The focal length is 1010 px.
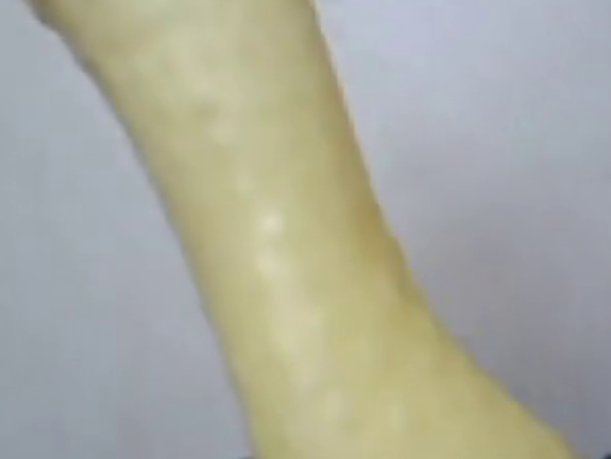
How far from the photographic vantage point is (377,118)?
0.849ft

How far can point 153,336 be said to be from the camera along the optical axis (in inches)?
10.57

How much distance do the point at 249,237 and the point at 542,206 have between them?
0.146 meters

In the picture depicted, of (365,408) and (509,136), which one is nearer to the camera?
(365,408)

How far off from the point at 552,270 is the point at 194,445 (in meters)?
0.100

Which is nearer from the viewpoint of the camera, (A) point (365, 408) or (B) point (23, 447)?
(A) point (365, 408)

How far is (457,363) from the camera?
0.105 m

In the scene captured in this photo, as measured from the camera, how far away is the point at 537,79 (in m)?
0.246

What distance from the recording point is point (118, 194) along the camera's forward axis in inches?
10.99

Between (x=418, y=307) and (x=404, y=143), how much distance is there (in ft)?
0.494

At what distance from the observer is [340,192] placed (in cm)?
11.1

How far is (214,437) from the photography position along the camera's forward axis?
258 millimetres

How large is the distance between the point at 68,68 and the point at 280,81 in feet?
0.619

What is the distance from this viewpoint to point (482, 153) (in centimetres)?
24.8

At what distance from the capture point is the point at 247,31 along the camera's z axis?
0.380 feet

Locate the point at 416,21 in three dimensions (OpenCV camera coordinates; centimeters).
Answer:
(2.8, -5.3, 26.0)

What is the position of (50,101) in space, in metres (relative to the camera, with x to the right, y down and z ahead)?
(-0.069, -0.035, 0.291)

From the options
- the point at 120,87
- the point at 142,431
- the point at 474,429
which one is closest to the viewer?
the point at 474,429

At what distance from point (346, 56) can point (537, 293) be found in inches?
3.13

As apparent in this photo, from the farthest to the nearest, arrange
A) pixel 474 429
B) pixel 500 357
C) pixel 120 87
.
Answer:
pixel 500 357 > pixel 120 87 > pixel 474 429

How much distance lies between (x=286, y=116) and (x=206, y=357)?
6.22 inches

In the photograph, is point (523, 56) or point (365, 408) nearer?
point (365, 408)

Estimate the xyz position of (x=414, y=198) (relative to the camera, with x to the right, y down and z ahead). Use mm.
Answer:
(27, -8, 252)
